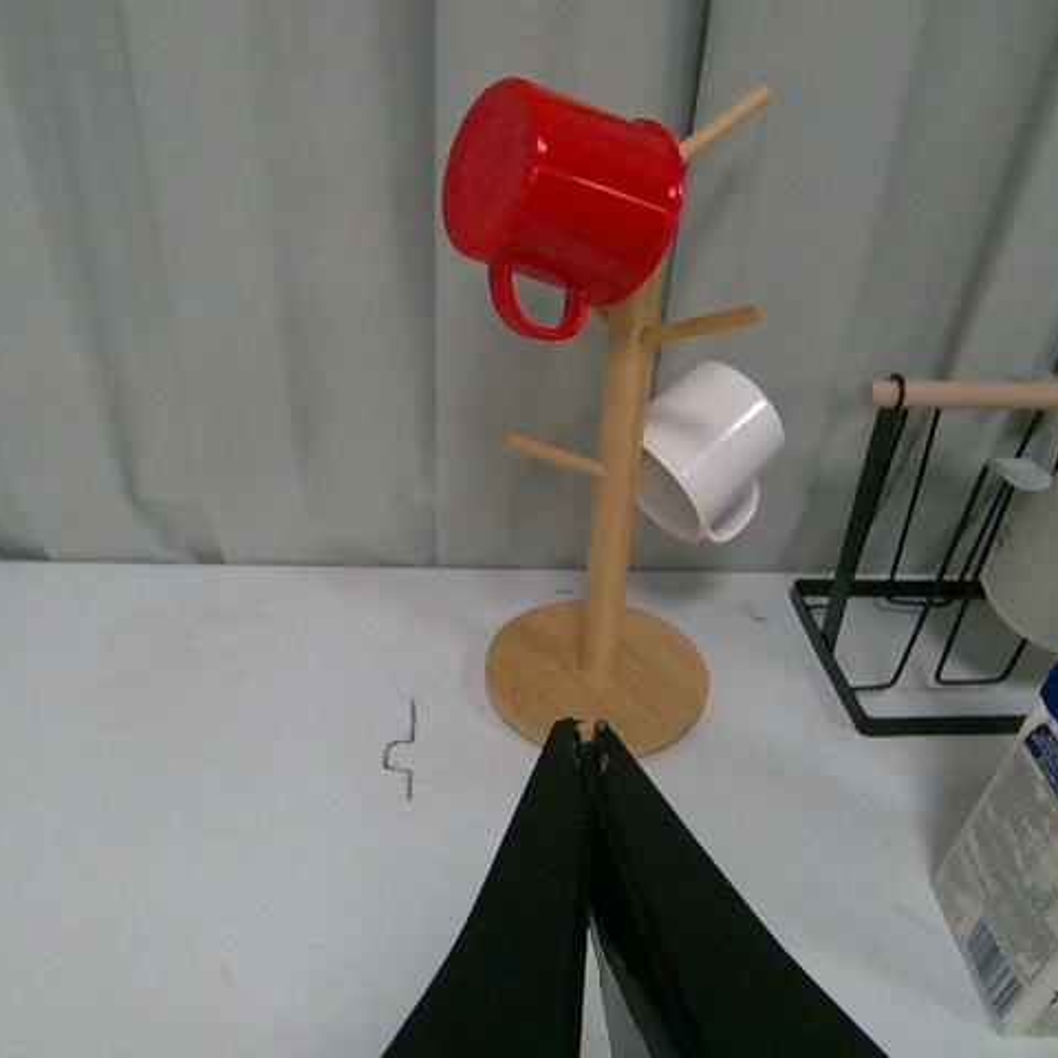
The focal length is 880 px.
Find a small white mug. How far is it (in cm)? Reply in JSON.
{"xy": [713, 435], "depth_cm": 42.7}
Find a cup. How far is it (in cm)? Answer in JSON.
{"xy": [560, 192], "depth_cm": 31.1}
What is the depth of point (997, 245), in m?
0.450
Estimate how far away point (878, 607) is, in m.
0.569
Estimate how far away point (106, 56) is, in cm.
40.8
